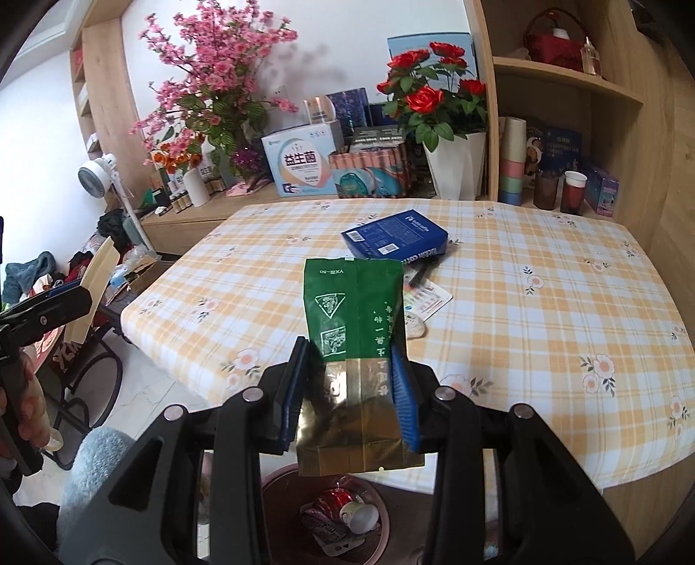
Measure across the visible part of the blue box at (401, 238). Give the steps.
Real size ≈ 15.7 cm
Opposite edges: (351, 251), (441, 228)
Size in the image = sqrt((441 - 351)^2 + (251 - 228)^2) = 93 px
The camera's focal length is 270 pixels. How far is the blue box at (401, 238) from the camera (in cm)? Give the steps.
Distance from the camera = focal length * real size / size in the image = 270 * 15.7 / 93 = 45.6 cm
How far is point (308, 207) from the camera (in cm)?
72.2
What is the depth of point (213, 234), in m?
0.727
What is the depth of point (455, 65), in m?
0.421
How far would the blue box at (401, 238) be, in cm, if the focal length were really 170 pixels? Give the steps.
Distance from the camera = focal length * real size / size in the image = 170 * 15.7 / 93 = 28.7 cm
